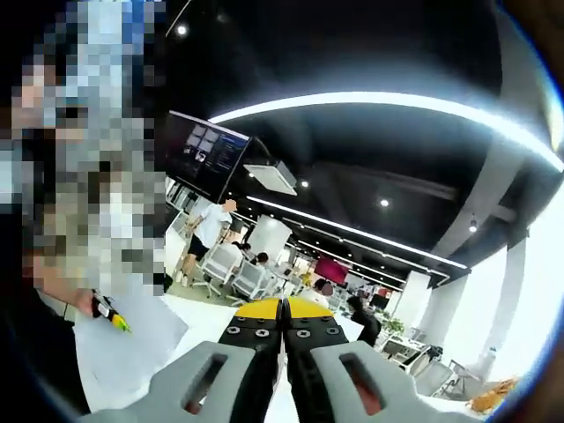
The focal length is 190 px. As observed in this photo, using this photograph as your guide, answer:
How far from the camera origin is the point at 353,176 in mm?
2882

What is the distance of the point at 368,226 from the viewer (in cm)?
403.7

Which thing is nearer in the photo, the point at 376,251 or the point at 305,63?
the point at 305,63

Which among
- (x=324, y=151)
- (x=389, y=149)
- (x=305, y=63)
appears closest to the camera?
(x=305, y=63)

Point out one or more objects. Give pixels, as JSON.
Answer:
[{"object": "standing person", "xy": [211, 233]}, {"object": "white sheet", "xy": [131, 347]}]

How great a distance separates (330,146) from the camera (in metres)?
2.608

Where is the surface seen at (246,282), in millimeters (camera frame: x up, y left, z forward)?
(-1178, 630, 3014)

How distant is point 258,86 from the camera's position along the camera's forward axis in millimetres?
2138

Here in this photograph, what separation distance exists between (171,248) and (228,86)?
2457mm

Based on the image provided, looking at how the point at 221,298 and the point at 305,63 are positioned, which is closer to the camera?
the point at 305,63

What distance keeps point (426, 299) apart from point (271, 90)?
7.034m

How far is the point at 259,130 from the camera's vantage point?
3.001 meters

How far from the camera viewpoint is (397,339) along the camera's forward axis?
6.968ft

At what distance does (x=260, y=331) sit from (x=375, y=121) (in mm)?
2361

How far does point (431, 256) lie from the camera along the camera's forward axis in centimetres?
289.8

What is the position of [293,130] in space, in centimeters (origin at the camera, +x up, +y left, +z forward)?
(129.3, -15.8, 267.4)

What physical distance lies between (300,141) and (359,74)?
151.3cm

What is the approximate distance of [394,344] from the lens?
7.119 feet
